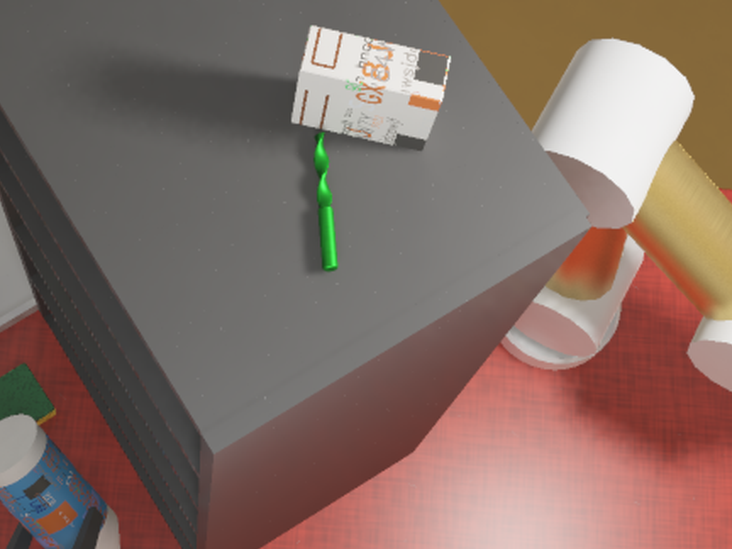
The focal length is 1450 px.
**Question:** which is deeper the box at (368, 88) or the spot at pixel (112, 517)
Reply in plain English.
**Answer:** It's the spot at pixel (112, 517).

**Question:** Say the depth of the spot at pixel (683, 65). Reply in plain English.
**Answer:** Close to 249 cm.

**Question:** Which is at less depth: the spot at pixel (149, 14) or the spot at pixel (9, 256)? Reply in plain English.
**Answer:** It looks like the spot at pixel (149, 14) is nearer.

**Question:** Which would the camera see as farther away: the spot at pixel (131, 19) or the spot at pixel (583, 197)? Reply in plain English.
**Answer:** The spot at pixel (583, 197) is further away.

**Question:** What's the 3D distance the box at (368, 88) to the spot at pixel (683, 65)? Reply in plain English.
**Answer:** roughly 182 cm

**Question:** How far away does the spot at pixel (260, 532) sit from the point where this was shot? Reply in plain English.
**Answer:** Somewhere near 130 cm.

